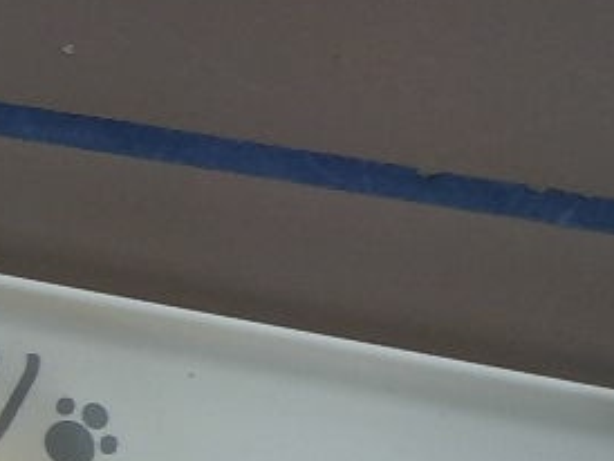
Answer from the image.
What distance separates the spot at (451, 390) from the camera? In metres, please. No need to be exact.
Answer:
~0.29 metres
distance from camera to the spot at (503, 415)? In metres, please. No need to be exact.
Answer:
~0.29 metres
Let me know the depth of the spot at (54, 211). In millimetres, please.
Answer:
~297 millimetres
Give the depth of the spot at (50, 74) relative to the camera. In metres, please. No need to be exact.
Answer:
~0.30 metres
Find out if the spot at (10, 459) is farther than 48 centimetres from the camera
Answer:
Nope
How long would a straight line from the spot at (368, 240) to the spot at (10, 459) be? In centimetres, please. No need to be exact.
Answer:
~12 centimetres
